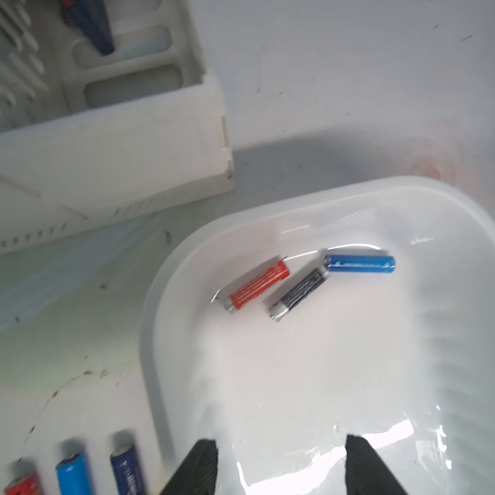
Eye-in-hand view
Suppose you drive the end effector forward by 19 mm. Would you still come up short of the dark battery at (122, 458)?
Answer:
yes
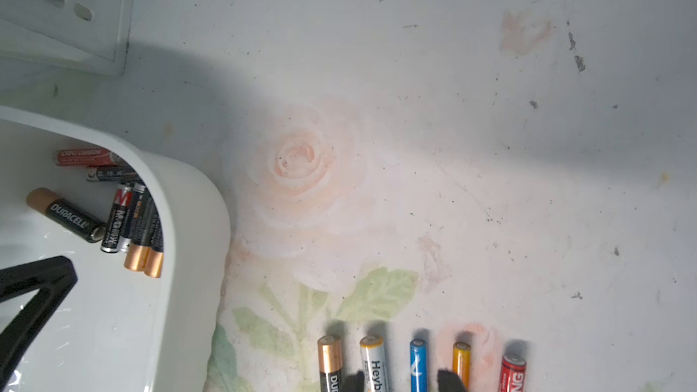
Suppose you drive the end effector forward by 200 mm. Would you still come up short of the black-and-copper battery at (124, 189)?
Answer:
no
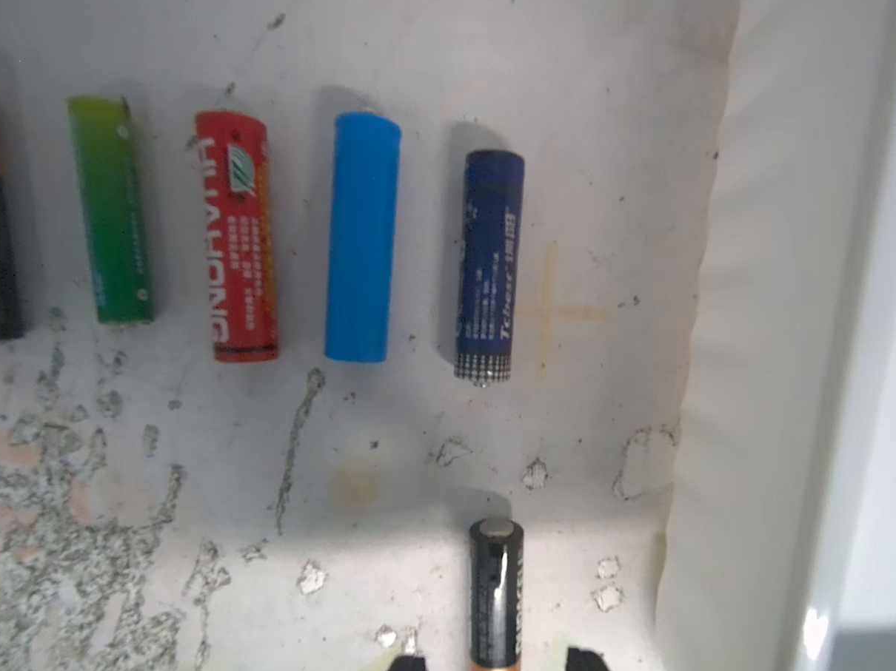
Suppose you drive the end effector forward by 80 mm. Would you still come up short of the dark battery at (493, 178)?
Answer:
no
